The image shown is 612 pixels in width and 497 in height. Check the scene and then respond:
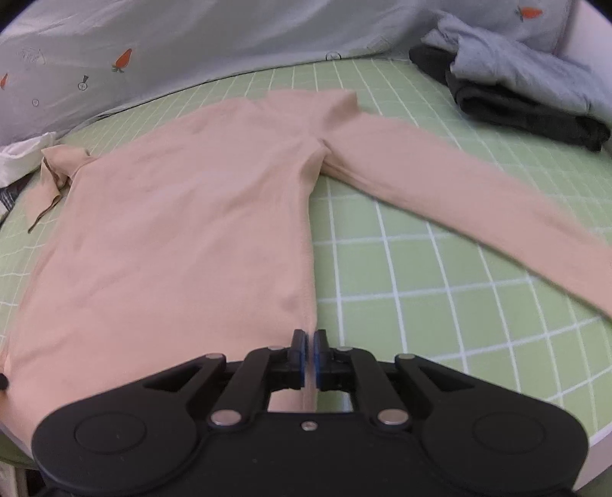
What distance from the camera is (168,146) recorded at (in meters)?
0.305

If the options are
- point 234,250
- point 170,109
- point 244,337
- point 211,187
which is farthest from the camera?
point 170,109

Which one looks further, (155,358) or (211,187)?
(211,187)

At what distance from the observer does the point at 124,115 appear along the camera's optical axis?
45.5 cm

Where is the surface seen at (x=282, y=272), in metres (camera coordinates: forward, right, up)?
(0.188, -0.020, -0.003)

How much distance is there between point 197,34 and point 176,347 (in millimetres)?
568

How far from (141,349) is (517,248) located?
0.299m

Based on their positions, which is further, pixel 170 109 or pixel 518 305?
pixel 170 109

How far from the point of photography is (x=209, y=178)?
26.0cm

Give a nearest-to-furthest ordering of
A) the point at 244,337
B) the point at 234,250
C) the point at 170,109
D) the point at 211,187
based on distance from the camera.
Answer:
1. the point at 244,337
2. the point at 234,250
3. the point at 211,187
4. the point at 170,109

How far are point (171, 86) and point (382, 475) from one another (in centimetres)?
67.5

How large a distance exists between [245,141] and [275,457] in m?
0.307

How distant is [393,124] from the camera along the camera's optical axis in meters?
0.282

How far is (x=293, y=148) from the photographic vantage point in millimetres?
262

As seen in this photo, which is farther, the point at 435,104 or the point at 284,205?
the point at 435,104

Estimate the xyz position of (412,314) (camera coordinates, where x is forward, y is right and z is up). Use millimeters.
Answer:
(175, 65, -31)

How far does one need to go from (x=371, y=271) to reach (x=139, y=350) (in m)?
0.177

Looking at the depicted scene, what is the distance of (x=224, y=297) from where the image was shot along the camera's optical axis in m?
0.188

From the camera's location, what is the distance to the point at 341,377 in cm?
9.4

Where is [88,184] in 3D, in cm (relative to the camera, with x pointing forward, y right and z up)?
(28.7, -30.4, 11.3)

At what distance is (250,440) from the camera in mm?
51

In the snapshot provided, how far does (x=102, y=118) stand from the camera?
488mm

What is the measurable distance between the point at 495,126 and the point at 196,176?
381mm
